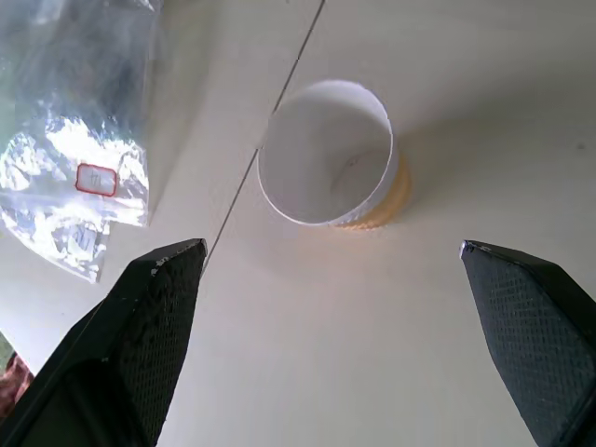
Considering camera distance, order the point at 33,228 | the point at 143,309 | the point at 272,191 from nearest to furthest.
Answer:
the point at 143,309
the point at 272,191
the point at 33,228

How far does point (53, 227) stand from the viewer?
0.395 m

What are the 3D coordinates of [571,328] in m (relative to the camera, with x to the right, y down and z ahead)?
(0.046, 0.017, 0.061)

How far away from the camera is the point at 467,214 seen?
0.713 ft

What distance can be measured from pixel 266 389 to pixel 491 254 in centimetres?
22.8

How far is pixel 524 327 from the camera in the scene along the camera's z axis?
7.3 cm

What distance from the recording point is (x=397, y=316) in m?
0.232

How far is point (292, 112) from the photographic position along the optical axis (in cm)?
19.3

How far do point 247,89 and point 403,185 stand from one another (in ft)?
0.535

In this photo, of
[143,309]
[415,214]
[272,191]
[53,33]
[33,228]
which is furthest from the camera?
[33,228]

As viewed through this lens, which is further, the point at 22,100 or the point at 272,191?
the point at 22,100

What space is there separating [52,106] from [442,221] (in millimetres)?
356

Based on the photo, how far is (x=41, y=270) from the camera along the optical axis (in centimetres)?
41.7

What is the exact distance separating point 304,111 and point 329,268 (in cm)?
11.1

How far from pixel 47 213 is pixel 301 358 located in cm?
31.6

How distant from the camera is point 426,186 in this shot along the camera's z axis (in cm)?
23.0

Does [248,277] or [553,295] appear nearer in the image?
[553,295]

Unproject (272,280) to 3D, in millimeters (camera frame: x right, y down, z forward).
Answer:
(-19, 42, 277)

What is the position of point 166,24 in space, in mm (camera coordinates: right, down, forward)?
(-129, -198, 360)

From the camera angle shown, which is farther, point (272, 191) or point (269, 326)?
point (269, 326)

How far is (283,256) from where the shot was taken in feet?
0.899

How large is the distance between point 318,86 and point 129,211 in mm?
247

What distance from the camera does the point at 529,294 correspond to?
0.071m
